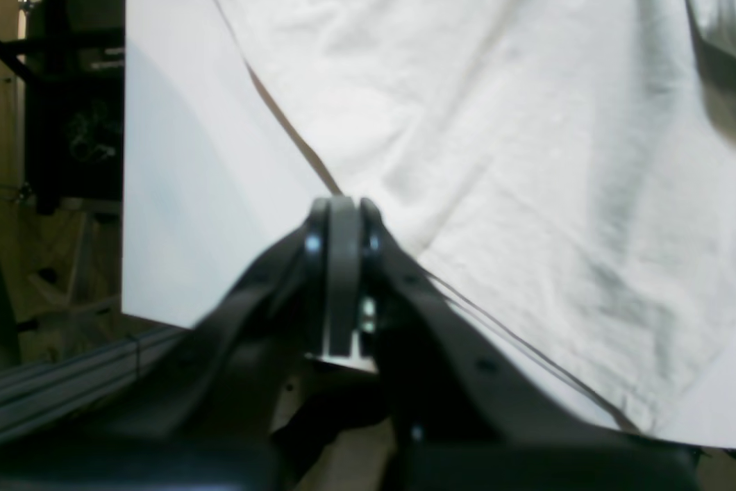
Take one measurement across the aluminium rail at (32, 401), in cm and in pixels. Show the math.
Actual size ≈ 7.4 cm
Opposite edges: (21, 366), (40, 426)
Size in pixels = √((40 - 21)² + (426 - 366)²) = 63 px
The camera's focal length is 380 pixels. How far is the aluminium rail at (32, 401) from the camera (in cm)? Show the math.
Distance from the camera = focal length × actual size / size in pixels = 380 × 7.4 / 63 = 44.6 cm
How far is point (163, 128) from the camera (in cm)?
25.3
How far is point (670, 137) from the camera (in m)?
0.149
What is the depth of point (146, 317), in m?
0.270
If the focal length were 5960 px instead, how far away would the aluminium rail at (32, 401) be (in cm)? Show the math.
Distance from the camera = focal length × actual size / size in pixels = 5960 × 7.4 / 63 = 700.1 cm
